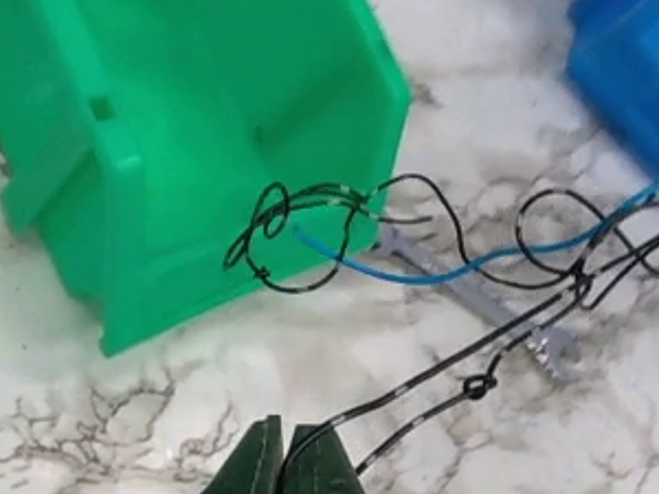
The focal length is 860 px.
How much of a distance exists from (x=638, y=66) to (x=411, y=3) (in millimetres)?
134

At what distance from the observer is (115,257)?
0.787 feet

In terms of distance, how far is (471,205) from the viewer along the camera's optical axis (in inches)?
16.91

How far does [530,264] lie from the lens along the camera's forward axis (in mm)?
442

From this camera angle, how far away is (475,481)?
1.207ft

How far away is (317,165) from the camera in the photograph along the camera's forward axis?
331 millimetres

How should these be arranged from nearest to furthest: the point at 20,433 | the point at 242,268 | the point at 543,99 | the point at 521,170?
the point at 20,433
the point at 242,268
the point at 521,170
the point at 543,99

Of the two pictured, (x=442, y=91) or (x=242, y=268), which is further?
(x=442, y=91)

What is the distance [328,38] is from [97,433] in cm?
15.7

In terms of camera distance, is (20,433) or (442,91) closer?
(20,433)

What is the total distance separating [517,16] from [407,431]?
0.275m

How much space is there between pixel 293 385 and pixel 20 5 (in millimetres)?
162

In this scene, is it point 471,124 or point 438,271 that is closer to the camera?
point 438,271

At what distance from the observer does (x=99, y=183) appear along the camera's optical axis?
0.241 meters

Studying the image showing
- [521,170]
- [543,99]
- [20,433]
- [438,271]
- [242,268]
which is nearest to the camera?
[20,433]

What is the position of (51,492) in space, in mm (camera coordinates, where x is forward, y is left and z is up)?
(260, 86, -76)

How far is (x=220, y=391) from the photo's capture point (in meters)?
0.309

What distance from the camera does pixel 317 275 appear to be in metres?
0.355

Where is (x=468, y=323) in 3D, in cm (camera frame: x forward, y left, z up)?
(39.9, -6.5, -3.6)

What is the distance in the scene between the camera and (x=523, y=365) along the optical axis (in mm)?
413

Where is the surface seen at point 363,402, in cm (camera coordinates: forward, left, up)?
(34.6, -1.4, -6.4)

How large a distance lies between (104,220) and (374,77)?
0.354 feet

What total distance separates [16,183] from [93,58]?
0.060 metres
